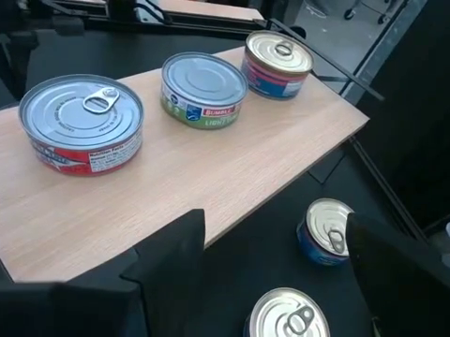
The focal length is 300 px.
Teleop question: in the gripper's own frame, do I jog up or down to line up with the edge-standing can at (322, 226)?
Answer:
down
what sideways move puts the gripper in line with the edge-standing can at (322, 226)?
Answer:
right by 84 mm
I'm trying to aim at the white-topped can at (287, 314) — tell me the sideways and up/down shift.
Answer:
right by 28 mm, down by 194 mm
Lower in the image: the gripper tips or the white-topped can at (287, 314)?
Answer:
the white-topped can at (287, 314)
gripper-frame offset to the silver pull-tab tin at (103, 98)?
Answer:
left by 131 mm, up by 24 mm, forward by 158 mm
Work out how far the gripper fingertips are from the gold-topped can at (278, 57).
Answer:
289 mm
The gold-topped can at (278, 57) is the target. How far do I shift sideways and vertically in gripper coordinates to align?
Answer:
right by 23 mm, up by 55 mm
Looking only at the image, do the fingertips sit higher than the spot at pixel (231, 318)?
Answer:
yes
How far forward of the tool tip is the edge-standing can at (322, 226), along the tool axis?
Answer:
253 mm
